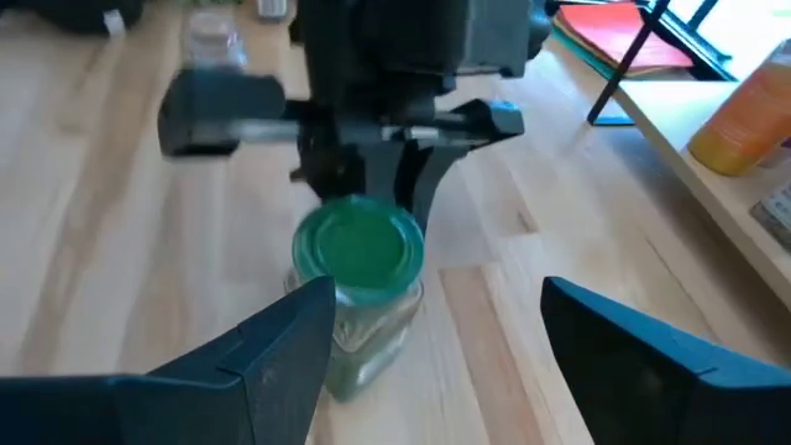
Question: Tool tip moves 80 millimeters along its heading. Still short of the orange jar at x=745, y=130 afterwards?
Answer: Yes

Question: Measured only along the gripper's pointing direction, how far away from the fingertips is the green-lidded jar at x=359, y=236? Reply in plain English.
Answer: Only counting the approach direction, the green-lidded jar at x=359, y=236 is forward of the fingertip plane by 57 millimeters.

Question: Q: lateral offset of the green-lidded jar at x=359, y=236 from the end effector's fingertips. Reply in plain English.
Answer: Compared with the fingertips, the green-lidded jar at x=359, y=236 sits off to the side by 29 millimeters to the left.

Question: Is the orange jar at x=745, y=130 to the gripper's left or to its right? Reply in plain English.
Answer: To line up with the orange jar at x=745, y=130, the gripper must shift right.

